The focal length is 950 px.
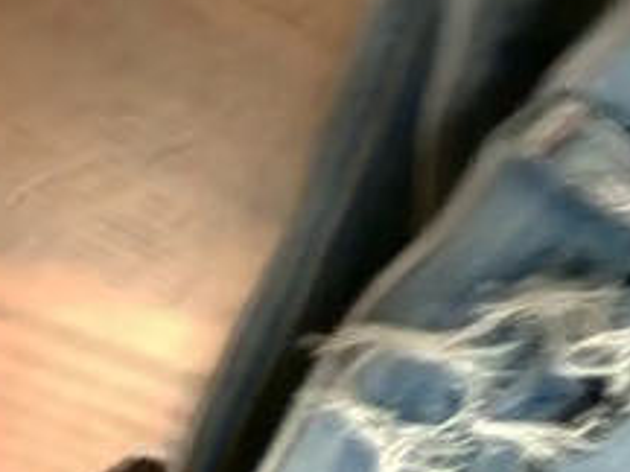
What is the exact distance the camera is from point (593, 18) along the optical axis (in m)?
0.174

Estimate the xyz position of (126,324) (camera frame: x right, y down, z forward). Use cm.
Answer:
(-3.9, 1.9, 21.3)

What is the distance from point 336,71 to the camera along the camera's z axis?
184 mm

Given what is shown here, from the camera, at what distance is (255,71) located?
0.185m

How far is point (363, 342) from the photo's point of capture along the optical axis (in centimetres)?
18.5

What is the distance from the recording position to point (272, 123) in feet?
0.623

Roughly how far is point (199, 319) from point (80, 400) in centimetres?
3.5

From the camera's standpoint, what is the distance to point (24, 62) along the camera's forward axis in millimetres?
187

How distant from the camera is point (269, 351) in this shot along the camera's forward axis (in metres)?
0.211

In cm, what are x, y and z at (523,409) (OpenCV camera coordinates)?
(4.3, 3.6, 19.4)

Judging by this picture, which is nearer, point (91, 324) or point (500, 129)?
point (500, 129)

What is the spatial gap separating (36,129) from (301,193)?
52 millimetres

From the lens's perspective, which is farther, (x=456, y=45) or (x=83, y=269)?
(x=83, y=269)

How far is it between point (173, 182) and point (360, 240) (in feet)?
0.129

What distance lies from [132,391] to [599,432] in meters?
0.104

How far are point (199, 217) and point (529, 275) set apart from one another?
0.068 meters

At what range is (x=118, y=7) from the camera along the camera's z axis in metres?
0.181

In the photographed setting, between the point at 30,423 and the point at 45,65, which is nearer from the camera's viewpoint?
the point at 45,65

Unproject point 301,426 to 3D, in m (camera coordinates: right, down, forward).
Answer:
(-0.002, 0.039, 0.198)

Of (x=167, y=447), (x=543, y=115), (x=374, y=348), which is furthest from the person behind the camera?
(x=167, y=447)

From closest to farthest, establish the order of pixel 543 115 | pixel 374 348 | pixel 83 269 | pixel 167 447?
1. pixel 543 115
2. pixel 374 348
3. pixel 83 269
4. pixel 167 447

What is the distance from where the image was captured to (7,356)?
219mm

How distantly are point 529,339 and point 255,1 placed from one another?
0.274 ft
